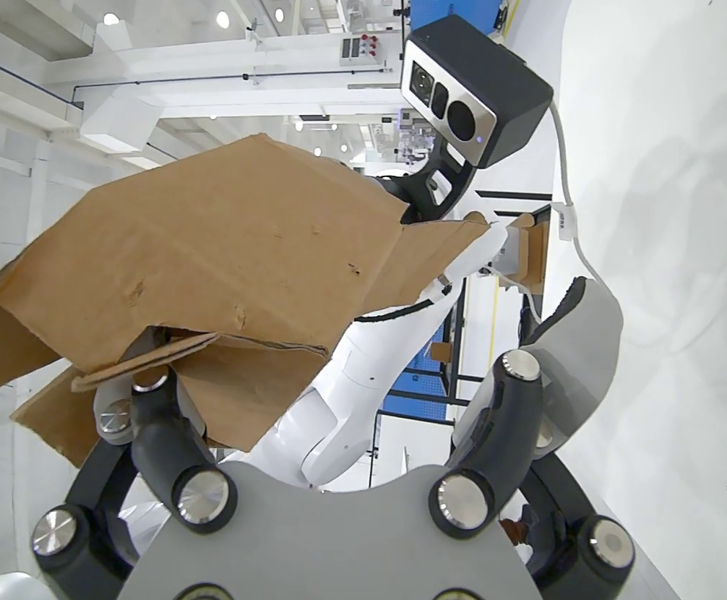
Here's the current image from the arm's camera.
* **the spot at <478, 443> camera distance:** 7.5 cm
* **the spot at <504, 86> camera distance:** 13.1 cm
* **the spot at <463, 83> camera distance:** 13.3 cm
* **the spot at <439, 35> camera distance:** 14.0 cm
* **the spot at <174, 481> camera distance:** 6.6 cm
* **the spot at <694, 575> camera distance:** 21.6 cm
